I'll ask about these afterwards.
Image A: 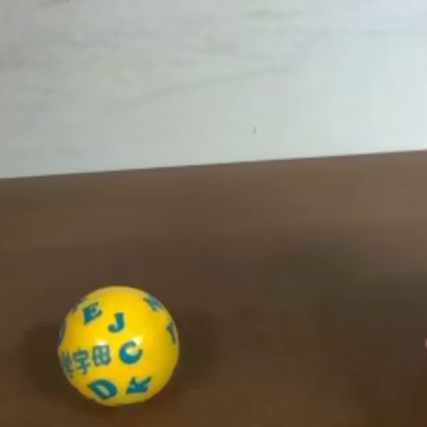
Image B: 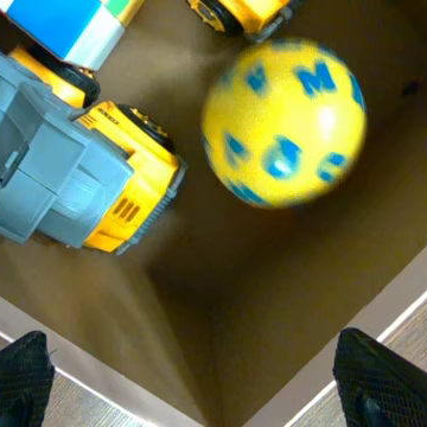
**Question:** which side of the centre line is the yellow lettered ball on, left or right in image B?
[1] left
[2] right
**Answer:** 2

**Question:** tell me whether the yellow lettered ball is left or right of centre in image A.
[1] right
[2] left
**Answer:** 2

